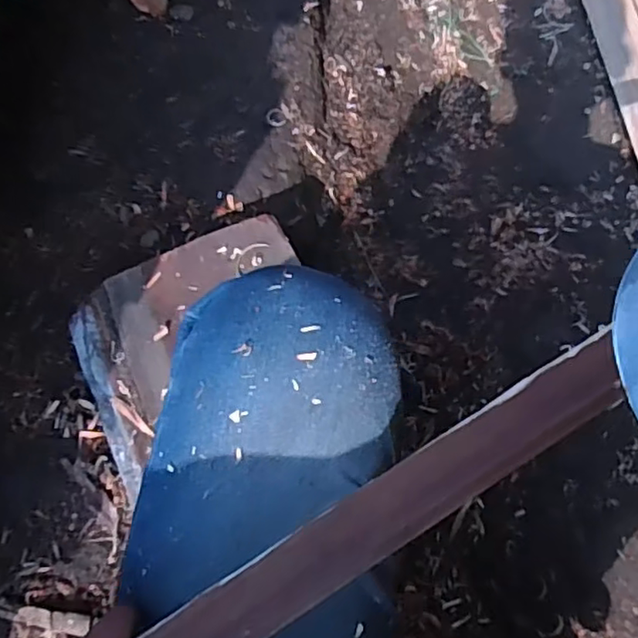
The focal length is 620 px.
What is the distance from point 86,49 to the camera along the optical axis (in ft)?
3.361

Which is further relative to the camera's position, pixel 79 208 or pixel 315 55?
pixel 315 55

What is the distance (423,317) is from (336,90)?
419mm

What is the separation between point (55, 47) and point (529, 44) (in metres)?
0.755

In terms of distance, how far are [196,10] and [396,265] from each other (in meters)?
0.547

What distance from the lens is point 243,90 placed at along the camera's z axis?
3.410ft

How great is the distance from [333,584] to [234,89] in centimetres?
91.8

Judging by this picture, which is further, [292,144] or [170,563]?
[292,144]

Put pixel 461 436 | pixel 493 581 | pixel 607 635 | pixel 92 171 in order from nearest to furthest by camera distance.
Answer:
pixel 461 436
pixel 607 635
pixel 493 581
pixel 92 171

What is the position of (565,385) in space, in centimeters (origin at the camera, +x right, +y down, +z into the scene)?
(12.2, 3.3, 29.9)

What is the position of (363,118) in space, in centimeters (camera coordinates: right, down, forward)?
(7.8, -34.7, 106.7)

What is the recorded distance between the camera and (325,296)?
1.007ft

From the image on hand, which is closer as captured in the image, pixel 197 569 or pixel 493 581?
pixel 197 569

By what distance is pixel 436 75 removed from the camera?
1089 millimetres

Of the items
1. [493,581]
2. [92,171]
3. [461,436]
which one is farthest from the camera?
[92,171]

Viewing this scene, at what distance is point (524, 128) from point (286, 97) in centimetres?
39.0

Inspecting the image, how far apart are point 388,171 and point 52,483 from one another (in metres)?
0.696

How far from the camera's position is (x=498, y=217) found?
0.980 m

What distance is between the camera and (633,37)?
0.808 meters

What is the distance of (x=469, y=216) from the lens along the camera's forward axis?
39.86 inches

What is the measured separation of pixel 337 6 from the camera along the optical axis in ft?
3.759

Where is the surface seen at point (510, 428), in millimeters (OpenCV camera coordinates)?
(93, 53, 295)

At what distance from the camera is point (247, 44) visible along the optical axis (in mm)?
1056
